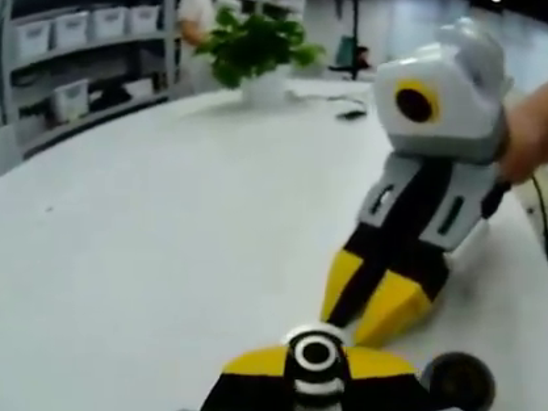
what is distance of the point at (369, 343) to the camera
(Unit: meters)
0.125 m
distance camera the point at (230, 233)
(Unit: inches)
9.6 in
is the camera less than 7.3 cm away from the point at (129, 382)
no
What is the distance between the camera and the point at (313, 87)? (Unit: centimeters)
123.5 cm
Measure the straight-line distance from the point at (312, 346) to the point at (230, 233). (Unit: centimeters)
14.0 cm
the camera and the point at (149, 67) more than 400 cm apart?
no
